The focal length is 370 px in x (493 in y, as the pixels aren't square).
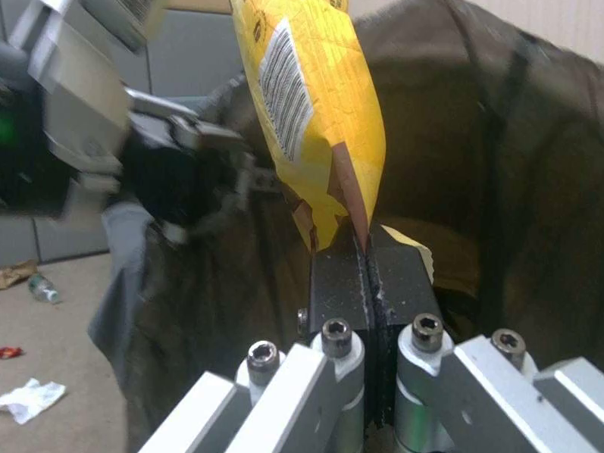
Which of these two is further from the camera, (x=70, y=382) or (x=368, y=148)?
(x=70, y=382)

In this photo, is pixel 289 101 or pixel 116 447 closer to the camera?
pixel 289 101

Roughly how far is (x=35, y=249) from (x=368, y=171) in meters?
1.941

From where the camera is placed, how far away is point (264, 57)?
0.456ft

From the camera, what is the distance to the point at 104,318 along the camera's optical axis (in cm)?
56.1

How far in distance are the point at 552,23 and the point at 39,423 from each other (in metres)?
1.063

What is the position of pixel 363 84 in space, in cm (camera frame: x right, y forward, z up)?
(2.3, 13.5, 3.9)

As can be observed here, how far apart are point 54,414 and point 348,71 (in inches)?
32.98

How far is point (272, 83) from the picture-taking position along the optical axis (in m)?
0.138

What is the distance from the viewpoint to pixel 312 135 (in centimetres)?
12.9

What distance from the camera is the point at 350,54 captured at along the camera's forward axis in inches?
5.32

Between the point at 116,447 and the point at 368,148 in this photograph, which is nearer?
the point at 368,148

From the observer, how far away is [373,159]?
133 mm

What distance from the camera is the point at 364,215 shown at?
12.8cm

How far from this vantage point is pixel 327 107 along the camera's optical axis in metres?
0.128

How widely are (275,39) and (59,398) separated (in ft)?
2.820

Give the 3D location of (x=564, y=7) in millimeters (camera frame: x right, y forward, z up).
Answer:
(431, 577, 270)

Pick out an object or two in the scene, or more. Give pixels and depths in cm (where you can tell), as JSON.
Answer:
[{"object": "red scrap", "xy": [8, 352]}, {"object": "small bottle", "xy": [41, 288]}, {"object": "wrapper", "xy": [311, 90], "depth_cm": 12.8}]
